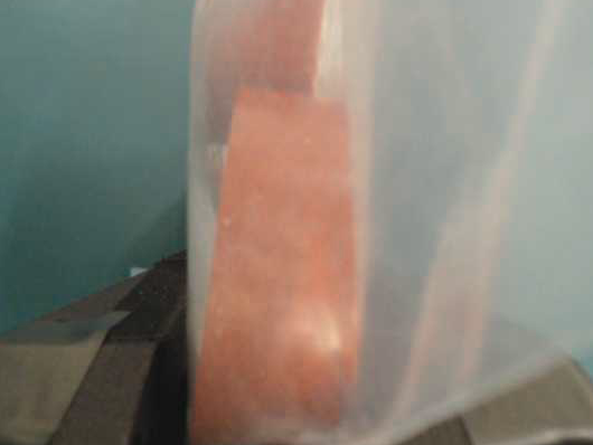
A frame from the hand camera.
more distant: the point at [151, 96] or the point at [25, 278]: point at [151, 96]
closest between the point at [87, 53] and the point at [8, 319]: point at [8, 319]
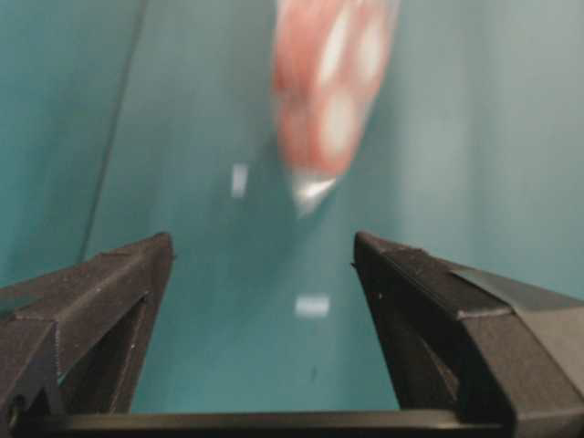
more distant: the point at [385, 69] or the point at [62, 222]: point at [385, 69]
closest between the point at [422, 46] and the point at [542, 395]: point at [542, 395]
